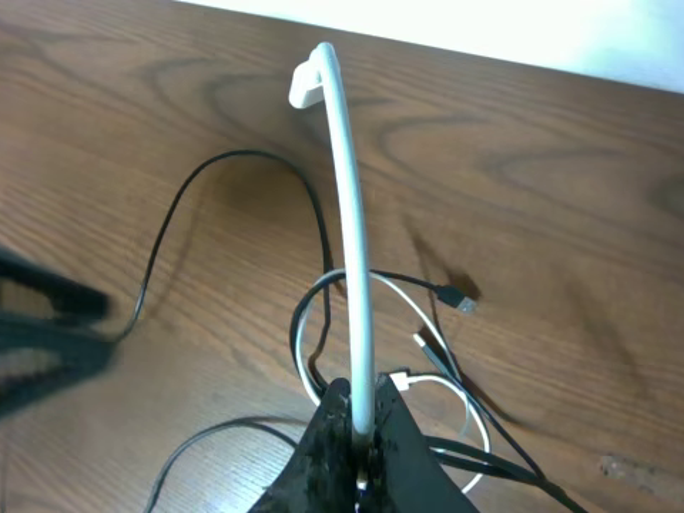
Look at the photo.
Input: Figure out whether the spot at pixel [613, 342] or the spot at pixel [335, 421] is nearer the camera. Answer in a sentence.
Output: For the spot at pixel [335, 421] versus the spot at pixel [613, 342], closer to the camera is the spot at pixel [335, 421].
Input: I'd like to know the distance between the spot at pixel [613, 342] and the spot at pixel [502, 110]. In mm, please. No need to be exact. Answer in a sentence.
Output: The spot at pixel [613, 342] and the spot at pixel [502, 110] are 220 millimetres apart.
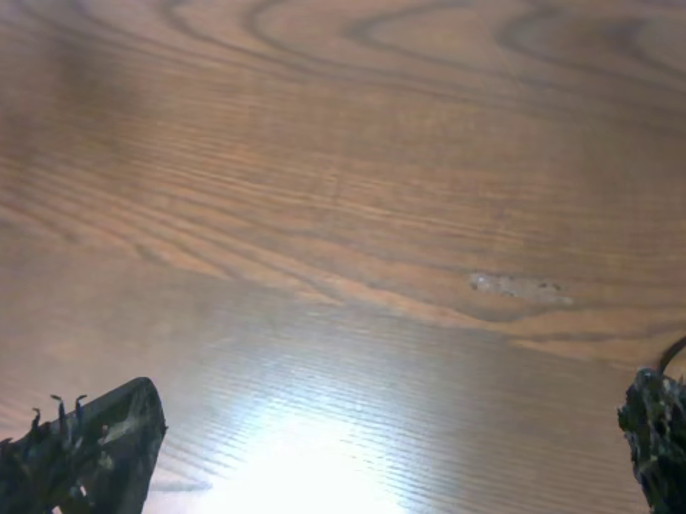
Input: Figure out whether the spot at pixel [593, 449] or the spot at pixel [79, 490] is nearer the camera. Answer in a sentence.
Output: For the spot at pixel [79, 490] versus the spot at pixel [593, 449], closer to the camera is the spot at pixel [79, 490].
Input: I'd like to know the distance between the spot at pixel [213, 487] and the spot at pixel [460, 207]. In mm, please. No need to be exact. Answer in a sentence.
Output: The spot at pixel [213, 487] and the spot at pixel [460, 207] are 322 millimetres apart.
